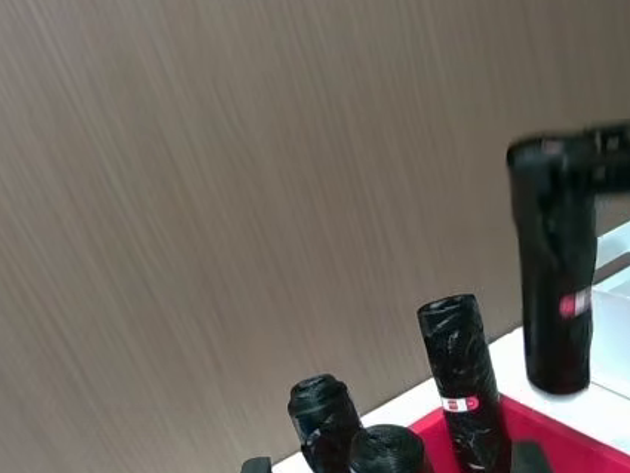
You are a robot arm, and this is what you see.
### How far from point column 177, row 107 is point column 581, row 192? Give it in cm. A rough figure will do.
36 centimetres

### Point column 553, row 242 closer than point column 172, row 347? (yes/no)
yes

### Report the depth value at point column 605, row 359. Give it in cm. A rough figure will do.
50 centimetres

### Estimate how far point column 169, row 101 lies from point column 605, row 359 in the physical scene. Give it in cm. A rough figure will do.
45 centimetres

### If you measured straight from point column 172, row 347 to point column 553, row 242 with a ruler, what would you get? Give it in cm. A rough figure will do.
37 centimetres

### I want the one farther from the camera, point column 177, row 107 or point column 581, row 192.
point column 177, row 107

